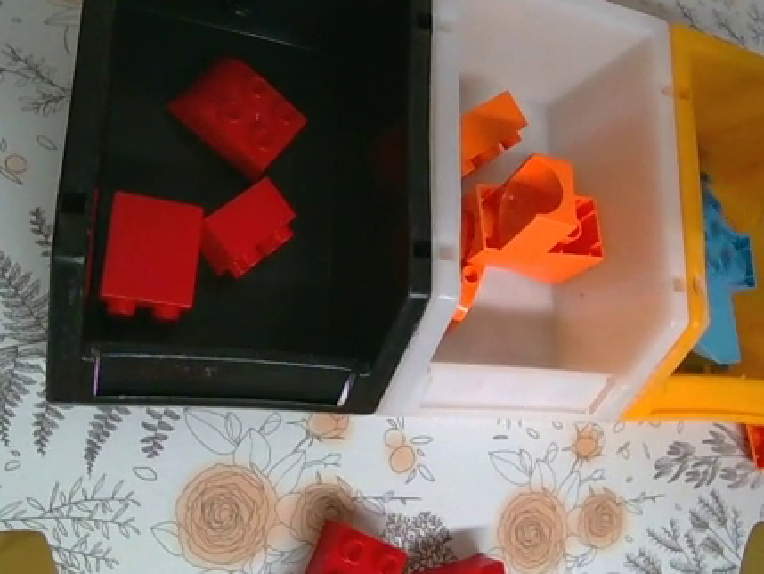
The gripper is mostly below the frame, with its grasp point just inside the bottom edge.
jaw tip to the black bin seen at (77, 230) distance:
14.9 cm
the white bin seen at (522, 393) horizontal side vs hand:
right
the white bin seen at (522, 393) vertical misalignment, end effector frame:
9.0 cm down
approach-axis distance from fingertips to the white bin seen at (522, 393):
17.8 cm
